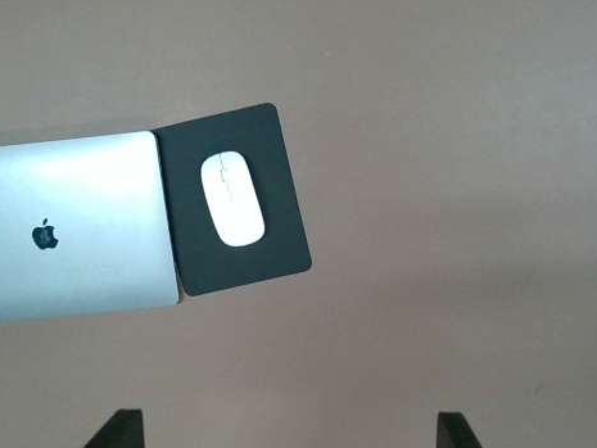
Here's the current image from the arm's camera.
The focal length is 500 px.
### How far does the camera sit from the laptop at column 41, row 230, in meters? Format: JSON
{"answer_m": 0.610}

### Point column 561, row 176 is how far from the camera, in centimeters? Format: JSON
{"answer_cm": 60.1}

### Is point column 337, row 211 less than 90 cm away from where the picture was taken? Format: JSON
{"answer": true}

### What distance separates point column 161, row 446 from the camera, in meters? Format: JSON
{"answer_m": 0.649}

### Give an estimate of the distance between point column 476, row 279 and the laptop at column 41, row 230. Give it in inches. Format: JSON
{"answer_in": 21.2}

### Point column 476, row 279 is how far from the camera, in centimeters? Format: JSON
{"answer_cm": 61.7}

